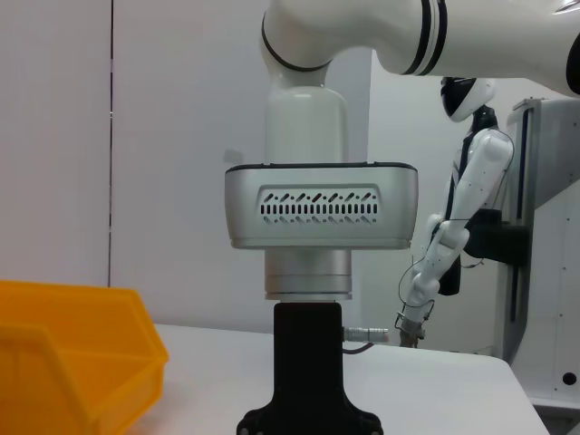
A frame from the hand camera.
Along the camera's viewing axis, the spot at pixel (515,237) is 1868 mm out.
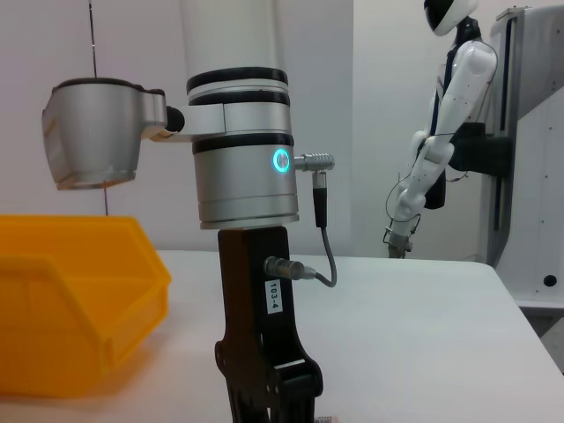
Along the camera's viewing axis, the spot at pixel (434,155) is 1806 mm out.
